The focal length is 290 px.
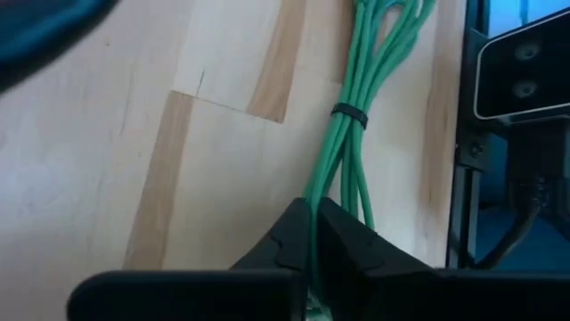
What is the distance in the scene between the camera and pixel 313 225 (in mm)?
94

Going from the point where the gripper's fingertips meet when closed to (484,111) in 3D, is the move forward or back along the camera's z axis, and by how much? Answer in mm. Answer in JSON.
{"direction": "forward", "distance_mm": 25}

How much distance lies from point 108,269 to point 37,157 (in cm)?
3.6

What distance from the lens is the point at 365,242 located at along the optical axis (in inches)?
2.79

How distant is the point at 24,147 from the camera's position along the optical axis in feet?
0.247

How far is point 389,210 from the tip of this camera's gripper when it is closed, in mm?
34

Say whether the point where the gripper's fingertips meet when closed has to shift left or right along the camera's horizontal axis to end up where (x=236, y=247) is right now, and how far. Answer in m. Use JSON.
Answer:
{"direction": "left", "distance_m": 0.027}

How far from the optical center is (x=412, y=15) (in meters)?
0.124

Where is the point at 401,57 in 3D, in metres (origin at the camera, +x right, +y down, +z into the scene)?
(0.049, -0.045, 0.122)

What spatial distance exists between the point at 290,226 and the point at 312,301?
3.5 cm

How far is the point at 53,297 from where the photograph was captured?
0.248 ft

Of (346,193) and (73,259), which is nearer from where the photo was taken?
(73,259)

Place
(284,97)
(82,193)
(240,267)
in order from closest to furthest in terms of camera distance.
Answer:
(240,267) → (82,193) → (284,97)

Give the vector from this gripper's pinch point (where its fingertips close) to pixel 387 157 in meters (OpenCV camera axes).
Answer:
(0.032, -0.022, 0.011)

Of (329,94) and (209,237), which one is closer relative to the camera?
(209,237)

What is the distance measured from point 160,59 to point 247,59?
2.7cm

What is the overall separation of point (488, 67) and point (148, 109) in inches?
6.00

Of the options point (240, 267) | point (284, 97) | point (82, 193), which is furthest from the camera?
point (284, 97)

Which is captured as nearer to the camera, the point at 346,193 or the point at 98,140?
the point at 98,140

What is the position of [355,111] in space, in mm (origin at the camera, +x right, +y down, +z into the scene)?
(26, -20, 107)

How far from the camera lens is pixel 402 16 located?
0.401ft

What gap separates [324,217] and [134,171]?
0.058 metres

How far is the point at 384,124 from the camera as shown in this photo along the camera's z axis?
0.398 ft

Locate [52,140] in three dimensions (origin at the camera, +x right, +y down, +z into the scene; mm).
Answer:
(-64, -6, 78)

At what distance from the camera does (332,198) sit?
110 mm

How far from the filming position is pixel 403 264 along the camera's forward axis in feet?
0.197

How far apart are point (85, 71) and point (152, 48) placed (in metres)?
0.020
